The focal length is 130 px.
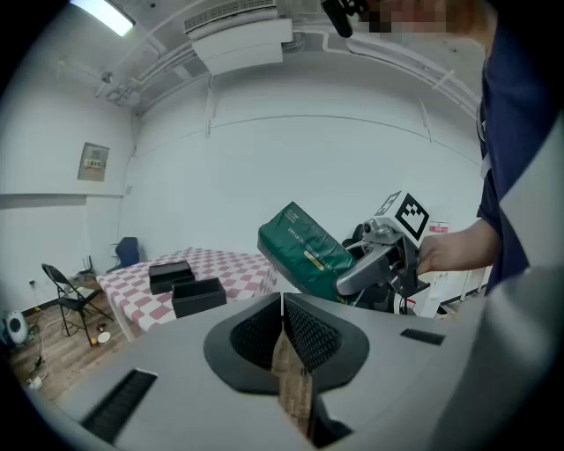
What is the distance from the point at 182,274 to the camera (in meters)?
0.649

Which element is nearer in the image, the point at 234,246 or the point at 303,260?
the point at 303,260

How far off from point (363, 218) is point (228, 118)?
1.745 metres

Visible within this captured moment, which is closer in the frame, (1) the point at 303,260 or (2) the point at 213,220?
(1) the point at 303,260

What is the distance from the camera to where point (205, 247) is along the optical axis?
4.414 ft

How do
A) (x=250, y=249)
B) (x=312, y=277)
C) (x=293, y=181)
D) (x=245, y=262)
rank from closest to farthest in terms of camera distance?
(x=312, y=277) < (x=245, y=262) < (x=293, y=181) < (x=250, y=249)

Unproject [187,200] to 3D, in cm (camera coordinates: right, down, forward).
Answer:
(-108.3, -29.1, 132.1)

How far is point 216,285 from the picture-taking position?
552 mm

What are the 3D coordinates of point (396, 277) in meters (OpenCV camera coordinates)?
(0.168, 0.077, 0.153)

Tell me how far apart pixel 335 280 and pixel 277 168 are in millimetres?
1181

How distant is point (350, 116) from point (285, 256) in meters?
1.574

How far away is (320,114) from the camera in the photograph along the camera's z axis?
3.495ft

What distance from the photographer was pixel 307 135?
1.101 m

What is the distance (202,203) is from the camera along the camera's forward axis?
1.295 m

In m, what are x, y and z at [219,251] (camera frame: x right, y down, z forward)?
(-0.644, 0.267, 1.293)

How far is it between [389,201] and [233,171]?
1328 millimetres

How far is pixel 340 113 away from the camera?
103.3 cm

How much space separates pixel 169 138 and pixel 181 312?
214.2 cm

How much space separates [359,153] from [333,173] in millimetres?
333

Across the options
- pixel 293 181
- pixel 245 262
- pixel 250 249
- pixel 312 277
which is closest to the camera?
pixel 312 277

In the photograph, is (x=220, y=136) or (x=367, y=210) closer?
(x=367, y=210)

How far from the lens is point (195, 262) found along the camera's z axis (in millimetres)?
955

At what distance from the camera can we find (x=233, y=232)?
1.275 meters
